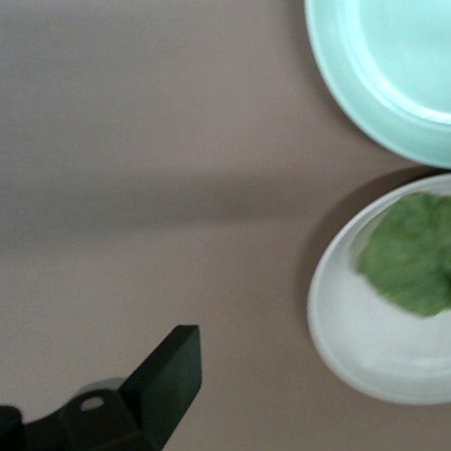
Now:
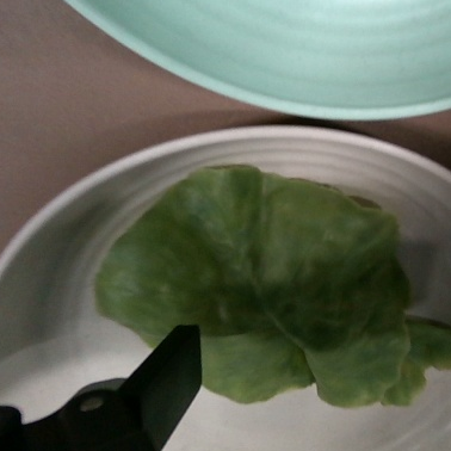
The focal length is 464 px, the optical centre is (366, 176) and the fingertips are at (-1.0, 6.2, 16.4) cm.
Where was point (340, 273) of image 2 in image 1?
out of view
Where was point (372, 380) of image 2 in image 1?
out of view
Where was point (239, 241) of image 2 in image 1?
[424, 228]
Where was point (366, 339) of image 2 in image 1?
out of view
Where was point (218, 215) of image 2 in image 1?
[414, 217]
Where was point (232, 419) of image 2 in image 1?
[414, 329]
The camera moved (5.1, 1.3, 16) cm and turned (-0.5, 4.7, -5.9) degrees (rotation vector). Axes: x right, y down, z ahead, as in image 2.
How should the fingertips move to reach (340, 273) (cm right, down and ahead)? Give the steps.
Match in image 1: out of view, so can't triangulate
Estimated depth ≈ 15.7 cm
Right of the camera = (x − centre x) × depth / focal length = (340 − 366) × 15.7 / 464 = -0.9 cm
Down from the camera = (y − centre y) × depth / focal length = (273 − 176) × 15.7 / 464 = 3.3 cm
Offset = (right, down, depth) − fingertips = (-0.9, 3.3, 15.7) − (-1.0, 6.2, 16.4) = (0.1, -2.9, -0.7) cm
Between the fingers? no
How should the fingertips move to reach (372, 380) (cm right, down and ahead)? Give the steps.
Match in image 1: out of view, so can't triangulate
Estimated depth ≈ 17.1 cm
Right of the camera = (x − centre x) × depth / focal length = (372 − 366) × 17.1 / 464 = 0.2 cm
Down from the camera = (y − centre y) × depth / focal length = (380 − 176) × 17.1 / 464 = 7.5 cm
Offset = (right, down, depth) − fingertips = (0.2, 7.5, 17.1) − (-1.0, 6.2, 16.4) = (1.2, 1.3, 0.7) cm
Between the fingers? maybe
